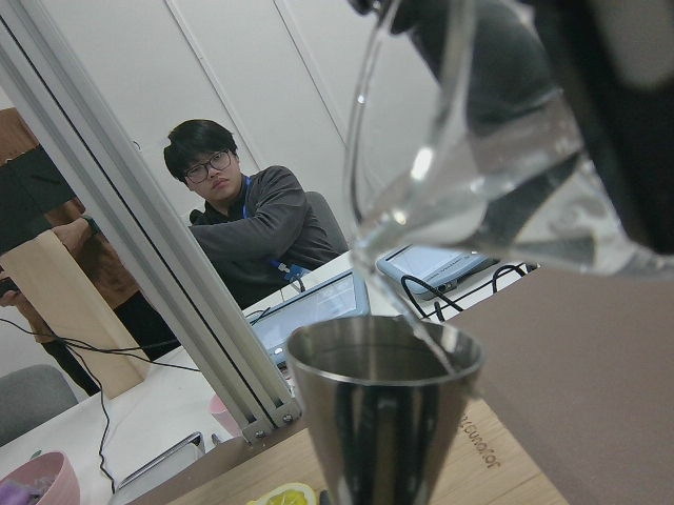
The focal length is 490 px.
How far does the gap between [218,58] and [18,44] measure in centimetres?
193.9

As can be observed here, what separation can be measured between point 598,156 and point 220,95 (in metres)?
2.326

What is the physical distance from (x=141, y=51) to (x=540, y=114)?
7.638 ft

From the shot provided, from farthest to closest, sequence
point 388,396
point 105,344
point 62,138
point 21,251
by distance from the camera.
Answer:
point 105,344 > point 21,251 > point 62,138 > point 388,396

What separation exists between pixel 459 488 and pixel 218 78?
2180 millimetres

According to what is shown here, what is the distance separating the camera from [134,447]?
2.864 ft

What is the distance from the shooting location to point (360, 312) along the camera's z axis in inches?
33.06

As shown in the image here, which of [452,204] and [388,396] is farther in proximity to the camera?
[452,204]

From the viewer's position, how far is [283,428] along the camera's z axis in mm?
513

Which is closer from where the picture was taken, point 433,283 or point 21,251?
point 433,283

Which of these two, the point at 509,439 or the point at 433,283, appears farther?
the point at 433,283

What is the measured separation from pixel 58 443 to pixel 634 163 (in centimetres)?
124.5

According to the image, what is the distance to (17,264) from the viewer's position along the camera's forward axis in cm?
101.5

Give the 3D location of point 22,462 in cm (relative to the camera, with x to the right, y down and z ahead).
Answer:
(-68.2, 44.9, 105.4)

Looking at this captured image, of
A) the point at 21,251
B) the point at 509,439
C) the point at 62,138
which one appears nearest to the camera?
the point at 509,439

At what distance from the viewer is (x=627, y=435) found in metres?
0.332

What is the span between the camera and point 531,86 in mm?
138

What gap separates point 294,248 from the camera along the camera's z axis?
4.448 feet

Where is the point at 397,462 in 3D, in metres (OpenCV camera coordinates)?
(0.018, 0.061, 0.144)

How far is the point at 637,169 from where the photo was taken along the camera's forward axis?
65mm

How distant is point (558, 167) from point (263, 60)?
2.271 metres

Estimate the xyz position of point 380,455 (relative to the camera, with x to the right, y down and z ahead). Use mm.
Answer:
(13, 58, 143)

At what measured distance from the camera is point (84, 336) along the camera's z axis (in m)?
1.081
